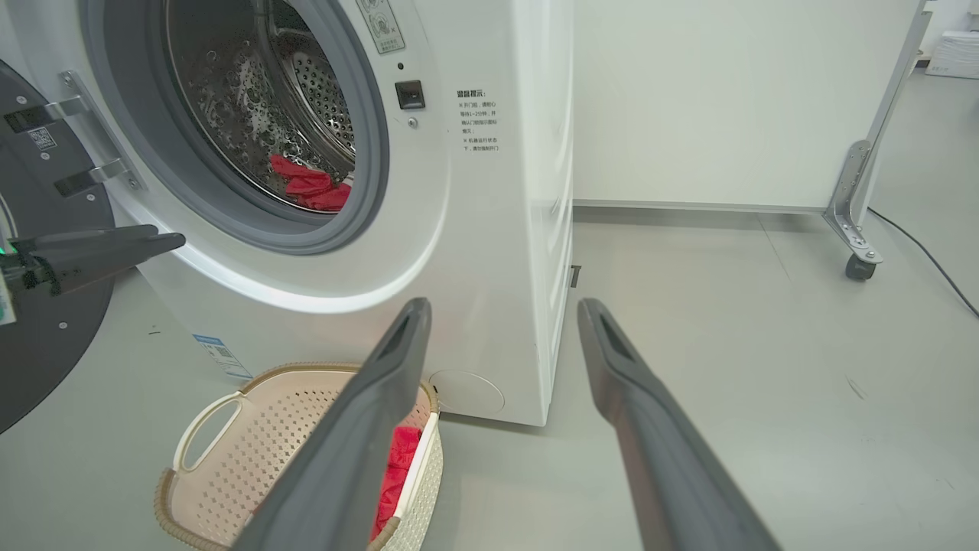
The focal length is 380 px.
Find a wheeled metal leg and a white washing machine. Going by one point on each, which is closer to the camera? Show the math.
Wheeled metal leg: pixel (837, 215), depth ≈ 79.0 cm
White washing machine: pixel (402, 94), depth ≈ 29.9 cm
Comparison: 29.9 < 79.0
Closer to the camera: white washing machine
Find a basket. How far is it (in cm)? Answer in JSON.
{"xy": [212, 492], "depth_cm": 42.1}
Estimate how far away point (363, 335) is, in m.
0.48
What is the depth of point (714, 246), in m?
0.87
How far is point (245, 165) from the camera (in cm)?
50.4
